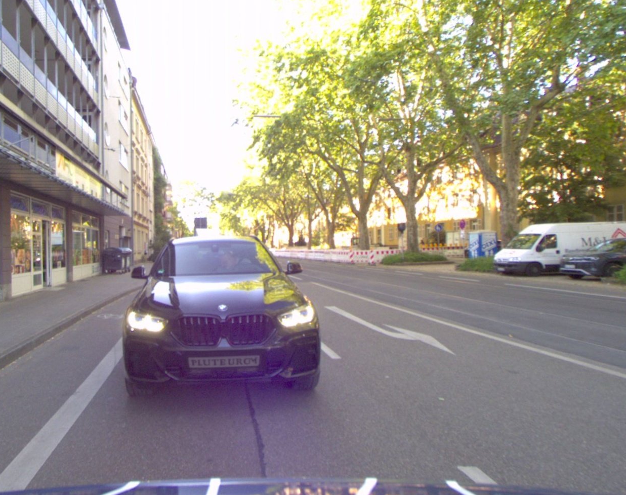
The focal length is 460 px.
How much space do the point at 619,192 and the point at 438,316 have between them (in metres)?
30.4

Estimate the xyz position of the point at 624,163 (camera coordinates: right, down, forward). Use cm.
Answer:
(1935, -547, 3504)

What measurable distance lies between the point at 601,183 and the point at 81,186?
31482 millimetres

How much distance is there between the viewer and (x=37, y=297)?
12363 mm

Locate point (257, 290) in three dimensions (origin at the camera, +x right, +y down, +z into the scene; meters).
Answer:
(-0.70, 0.49, 5.32)

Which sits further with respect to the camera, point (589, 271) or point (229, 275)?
point (589, 271)

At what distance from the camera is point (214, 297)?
4.67 m

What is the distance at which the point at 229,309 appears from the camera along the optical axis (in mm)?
4402

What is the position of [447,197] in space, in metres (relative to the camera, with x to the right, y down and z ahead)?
(13.67, -5.44, 54.91)

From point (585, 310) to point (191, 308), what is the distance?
34.4ft

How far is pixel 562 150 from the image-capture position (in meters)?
35.8

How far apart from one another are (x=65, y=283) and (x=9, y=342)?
409 inches

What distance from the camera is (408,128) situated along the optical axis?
3211 centimetres

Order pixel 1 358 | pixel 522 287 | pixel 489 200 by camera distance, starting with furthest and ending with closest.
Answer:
pixel 489 200 → pixel 522 287 → pixel 1 358

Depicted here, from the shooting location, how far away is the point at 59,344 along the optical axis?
7479mm

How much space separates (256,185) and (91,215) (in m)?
53.2

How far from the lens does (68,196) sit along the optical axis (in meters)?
13.2

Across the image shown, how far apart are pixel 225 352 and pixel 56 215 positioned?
616 inches

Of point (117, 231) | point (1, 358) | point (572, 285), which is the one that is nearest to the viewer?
point (1, 358)

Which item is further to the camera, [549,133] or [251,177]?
[251,177]

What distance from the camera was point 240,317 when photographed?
4053mm

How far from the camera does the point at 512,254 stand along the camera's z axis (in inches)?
912

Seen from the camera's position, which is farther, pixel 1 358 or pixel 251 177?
pixel 251 177
